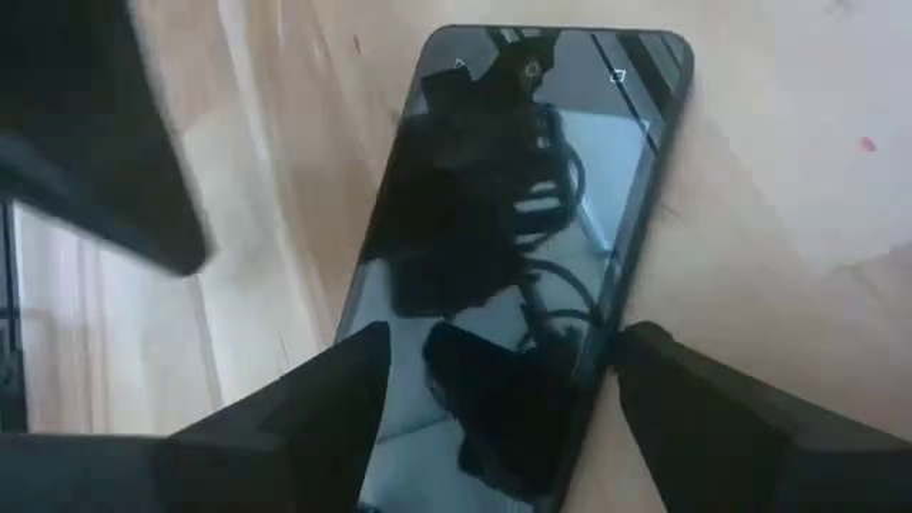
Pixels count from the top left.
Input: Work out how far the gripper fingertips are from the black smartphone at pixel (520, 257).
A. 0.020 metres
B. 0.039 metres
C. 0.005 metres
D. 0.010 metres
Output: A
